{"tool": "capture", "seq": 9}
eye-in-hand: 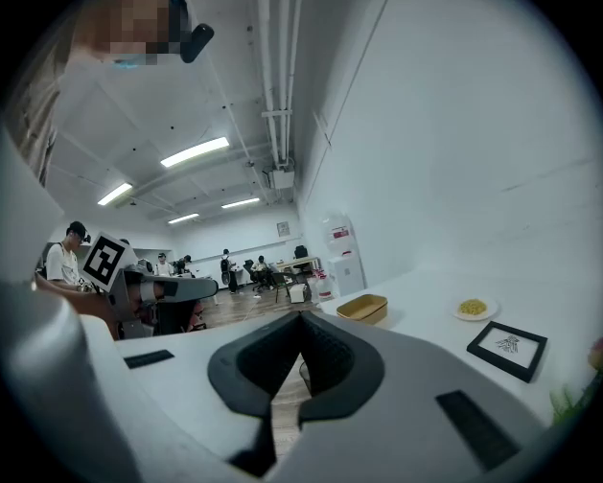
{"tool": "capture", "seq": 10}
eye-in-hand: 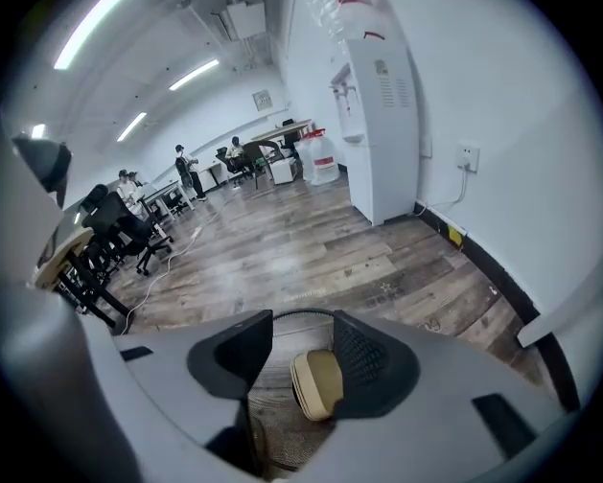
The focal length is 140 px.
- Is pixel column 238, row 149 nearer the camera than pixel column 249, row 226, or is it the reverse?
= pixel column 249, row 226
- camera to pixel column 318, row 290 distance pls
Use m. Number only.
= 0.55
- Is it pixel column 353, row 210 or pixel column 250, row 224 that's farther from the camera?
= pixel column 250, row 224
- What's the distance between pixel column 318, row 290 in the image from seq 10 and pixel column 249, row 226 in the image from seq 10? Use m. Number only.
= 0.87
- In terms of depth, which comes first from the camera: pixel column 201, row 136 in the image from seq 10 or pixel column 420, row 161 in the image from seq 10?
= pixel column 420, row 161 in the image from seq 10
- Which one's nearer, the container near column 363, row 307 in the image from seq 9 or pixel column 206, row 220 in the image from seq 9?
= container near column 363, row 307 in the image from seq 9
